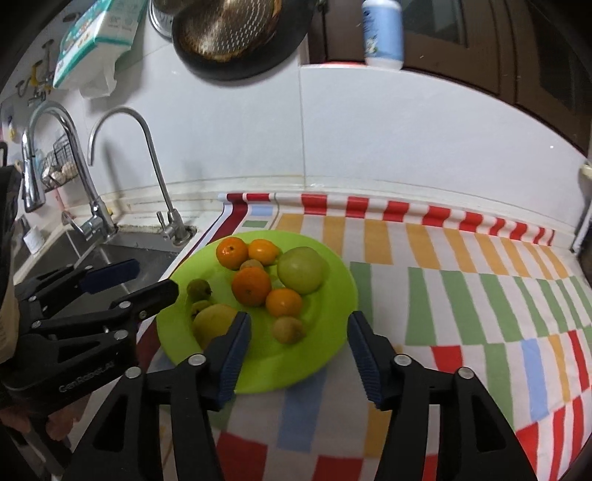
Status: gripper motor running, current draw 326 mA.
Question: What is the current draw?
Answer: The current draw is 326 mA.

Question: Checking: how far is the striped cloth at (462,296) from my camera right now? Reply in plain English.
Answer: Estimated at 22.8 cm.

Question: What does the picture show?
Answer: It shows a gripper in front of a plate of assorted fruit on a kitchen counter beside a sink.

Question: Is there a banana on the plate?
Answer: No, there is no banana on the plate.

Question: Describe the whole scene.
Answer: A green plate holding orange, green and brownish fruits sits on a colourful striped cloth on a kitchen counter. Black gripper jaws reach in from the bottom of the view. Behind are a sink with curved metal faucets, a white wall and a hanging pan.

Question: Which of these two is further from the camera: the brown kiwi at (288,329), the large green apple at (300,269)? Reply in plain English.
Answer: The large green apple is further.

